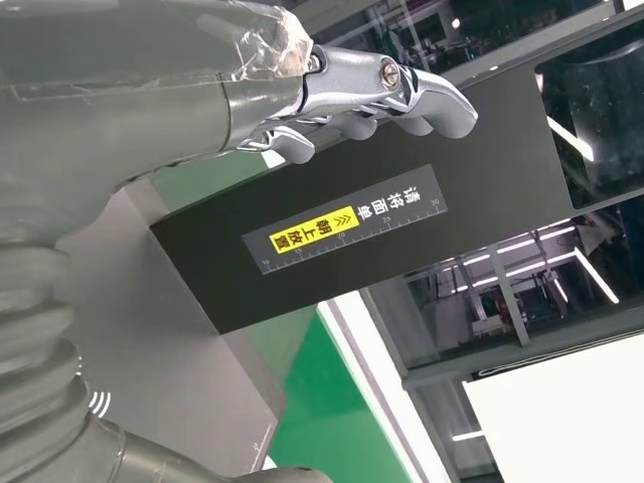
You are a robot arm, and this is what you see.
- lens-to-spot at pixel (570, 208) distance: 14.5 inches.
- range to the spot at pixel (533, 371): 108.2 inches.
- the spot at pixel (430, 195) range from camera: 15.4 inches.
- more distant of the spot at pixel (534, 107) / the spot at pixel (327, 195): The spot at pixel (327, 195).
